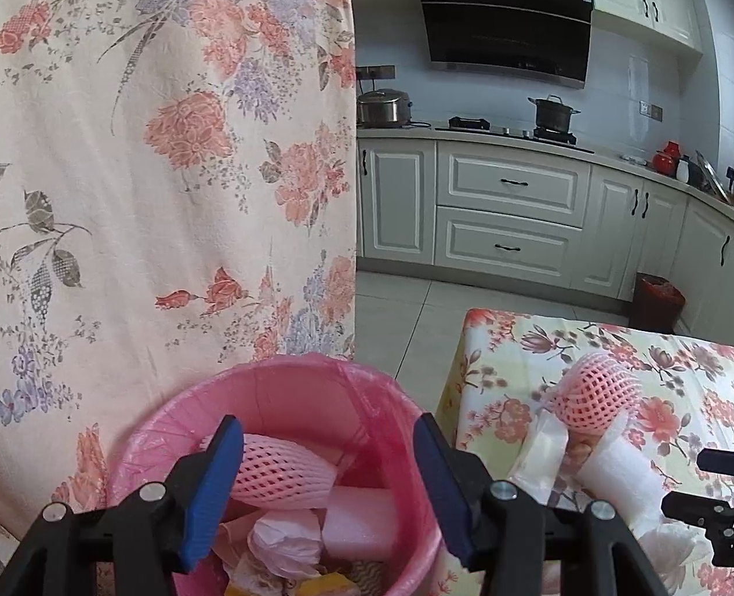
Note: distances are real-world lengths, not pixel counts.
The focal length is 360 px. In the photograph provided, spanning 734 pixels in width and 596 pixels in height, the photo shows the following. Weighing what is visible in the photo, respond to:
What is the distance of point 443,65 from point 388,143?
0.734 meters

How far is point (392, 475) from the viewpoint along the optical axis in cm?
28.0

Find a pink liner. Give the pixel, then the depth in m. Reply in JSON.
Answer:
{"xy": [272, 393], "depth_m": 0.310}

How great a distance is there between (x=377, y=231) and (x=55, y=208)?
67.83 inches

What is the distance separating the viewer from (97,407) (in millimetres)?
203

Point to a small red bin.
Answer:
(658, 300)

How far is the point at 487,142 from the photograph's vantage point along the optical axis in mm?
1438

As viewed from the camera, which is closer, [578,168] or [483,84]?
[578,168]

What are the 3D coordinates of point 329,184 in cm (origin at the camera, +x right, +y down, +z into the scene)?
(-5.6, -17.8, 54.0)

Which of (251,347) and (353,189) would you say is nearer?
(251,347)

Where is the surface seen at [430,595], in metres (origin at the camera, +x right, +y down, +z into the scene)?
(0.053, 0.210, 0.190)

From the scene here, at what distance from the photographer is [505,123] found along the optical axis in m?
1.782

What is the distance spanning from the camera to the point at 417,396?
1.184 meters

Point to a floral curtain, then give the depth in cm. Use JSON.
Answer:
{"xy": [98, 184], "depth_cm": 19.0}

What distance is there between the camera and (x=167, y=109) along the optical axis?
0.224 metres

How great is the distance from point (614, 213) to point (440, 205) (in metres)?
0.876

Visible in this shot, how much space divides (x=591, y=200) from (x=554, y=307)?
1.904 ft

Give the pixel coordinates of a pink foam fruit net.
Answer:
(278, 474)

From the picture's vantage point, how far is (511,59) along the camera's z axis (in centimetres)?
153.6

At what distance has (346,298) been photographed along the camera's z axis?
64.7 cm

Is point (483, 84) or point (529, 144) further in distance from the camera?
point (483, 84)
